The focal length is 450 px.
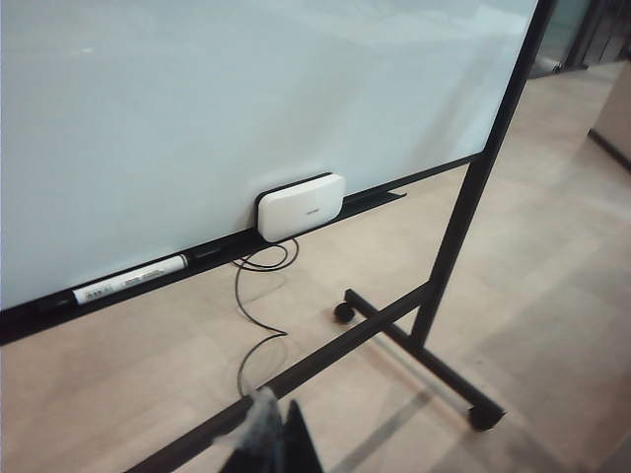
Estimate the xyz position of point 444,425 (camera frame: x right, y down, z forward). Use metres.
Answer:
(0.298, 0.466, 1.118)

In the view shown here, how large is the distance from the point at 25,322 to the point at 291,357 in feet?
2.961

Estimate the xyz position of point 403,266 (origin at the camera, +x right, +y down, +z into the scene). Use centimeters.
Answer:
(29.2, 10.6, 163.6)

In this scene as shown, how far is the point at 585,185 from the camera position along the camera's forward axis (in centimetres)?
246.4

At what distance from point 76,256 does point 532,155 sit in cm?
284.3

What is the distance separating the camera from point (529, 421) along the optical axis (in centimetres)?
116.0

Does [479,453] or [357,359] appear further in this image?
[357,359]

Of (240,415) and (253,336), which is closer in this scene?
(240,415)

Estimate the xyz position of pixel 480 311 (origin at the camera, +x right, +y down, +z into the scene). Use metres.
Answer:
(0.519, 0.246, 1.487)

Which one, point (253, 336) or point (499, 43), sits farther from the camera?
point (253, 336)

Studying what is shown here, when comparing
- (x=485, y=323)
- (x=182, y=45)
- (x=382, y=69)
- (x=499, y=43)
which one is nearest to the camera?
(x=182, y=45)

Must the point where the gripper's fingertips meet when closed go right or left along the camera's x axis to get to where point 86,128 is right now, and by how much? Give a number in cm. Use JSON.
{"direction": "left", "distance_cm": 17.7}

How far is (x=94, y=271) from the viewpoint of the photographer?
0.421m

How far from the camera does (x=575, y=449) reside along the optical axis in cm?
110.3

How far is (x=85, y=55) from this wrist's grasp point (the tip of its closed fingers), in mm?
332

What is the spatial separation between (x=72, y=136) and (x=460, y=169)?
230.7cm

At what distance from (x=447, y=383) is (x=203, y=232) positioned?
2.866 feet

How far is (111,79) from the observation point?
34.8 cm

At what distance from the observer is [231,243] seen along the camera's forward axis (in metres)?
0.510

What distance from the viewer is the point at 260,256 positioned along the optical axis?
157.7 cm

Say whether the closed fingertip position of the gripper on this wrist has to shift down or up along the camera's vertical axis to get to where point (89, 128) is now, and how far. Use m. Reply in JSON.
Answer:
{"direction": "up", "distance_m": 0.124}

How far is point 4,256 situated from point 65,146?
0.103 meters

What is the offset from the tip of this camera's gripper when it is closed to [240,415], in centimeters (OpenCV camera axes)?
(-12.5, 24.6, 62.3)

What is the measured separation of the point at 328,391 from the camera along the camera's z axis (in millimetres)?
1157

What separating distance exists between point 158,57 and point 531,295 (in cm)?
155.3

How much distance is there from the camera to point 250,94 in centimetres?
44.0

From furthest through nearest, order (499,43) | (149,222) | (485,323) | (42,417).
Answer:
(485,323) → (42,417) → (499,43) → (149,222)
